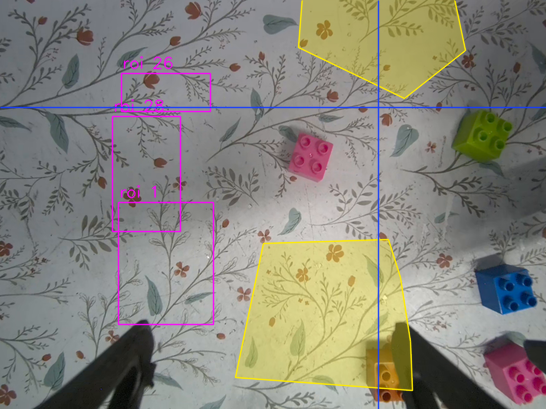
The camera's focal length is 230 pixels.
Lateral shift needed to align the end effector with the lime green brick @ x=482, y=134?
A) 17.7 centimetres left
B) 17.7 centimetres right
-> B) 17.7 centimetres right
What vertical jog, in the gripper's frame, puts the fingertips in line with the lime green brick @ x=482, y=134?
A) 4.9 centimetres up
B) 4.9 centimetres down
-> A) 4.9 centimetres up
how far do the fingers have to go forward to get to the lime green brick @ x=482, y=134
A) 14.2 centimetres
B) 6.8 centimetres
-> A) 14.2 centimetres
